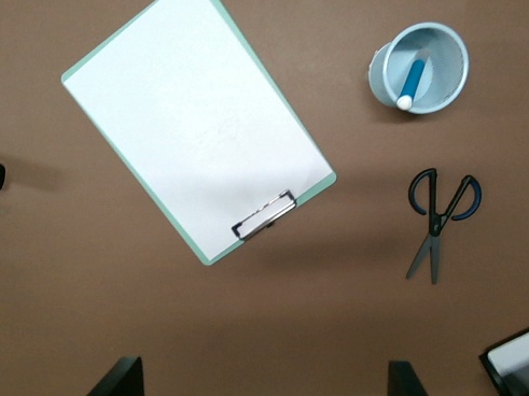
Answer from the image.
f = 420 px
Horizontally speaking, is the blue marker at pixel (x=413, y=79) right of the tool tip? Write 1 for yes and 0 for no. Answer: 1
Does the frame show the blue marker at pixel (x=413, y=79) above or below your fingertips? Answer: Above
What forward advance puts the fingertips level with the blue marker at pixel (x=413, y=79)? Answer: About 31.7 cm
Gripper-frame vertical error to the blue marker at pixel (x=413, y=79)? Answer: Up 17.9 cm
